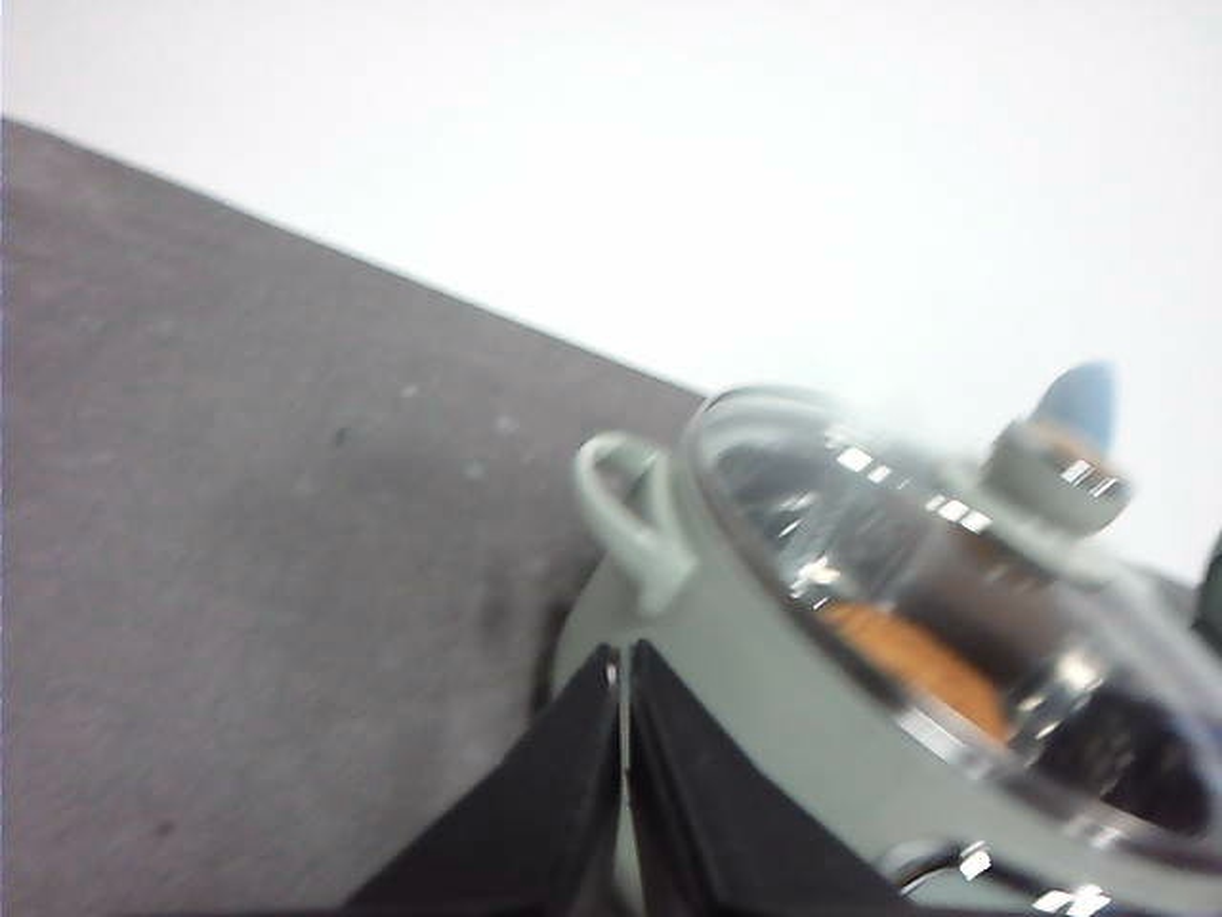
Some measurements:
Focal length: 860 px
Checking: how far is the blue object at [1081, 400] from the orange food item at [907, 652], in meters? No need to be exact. 0.27 m
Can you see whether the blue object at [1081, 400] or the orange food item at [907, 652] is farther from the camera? the blue object
